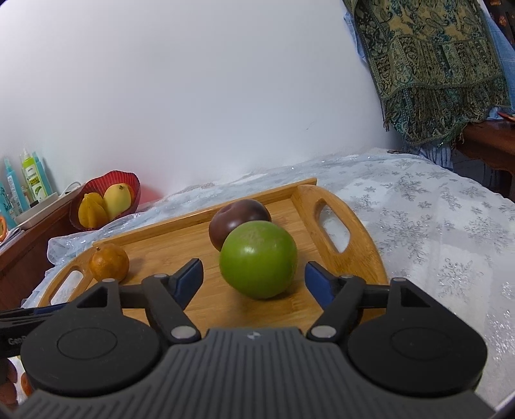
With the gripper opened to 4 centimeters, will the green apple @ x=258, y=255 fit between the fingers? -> no
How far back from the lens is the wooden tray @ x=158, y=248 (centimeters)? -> 31 centimeters
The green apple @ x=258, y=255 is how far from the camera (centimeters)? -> 16 centimeters
